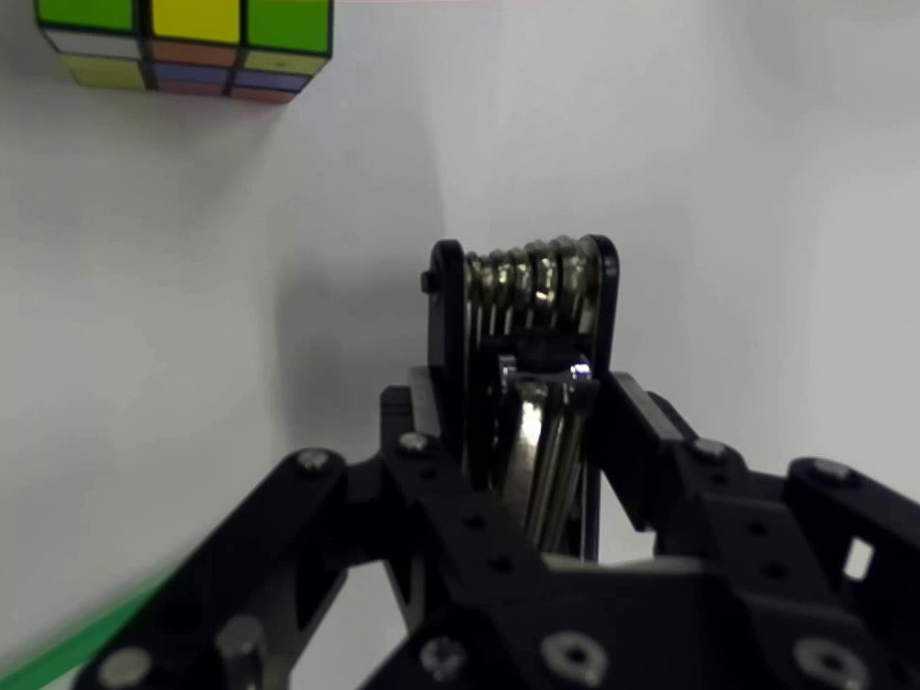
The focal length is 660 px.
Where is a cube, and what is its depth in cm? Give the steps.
Position in the image: (239, 49)
Endpoints: (56, 51), (332, 51)
Size in the image = 332 − 56 = 276 px
Actual size ≈ 5.5 cm
Distance = focal length × actual size / size in the image = 660 × 5.5 / 276 = 13.2 cm
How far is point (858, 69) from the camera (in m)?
0.228
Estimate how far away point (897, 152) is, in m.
0.240
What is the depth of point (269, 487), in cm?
11.4
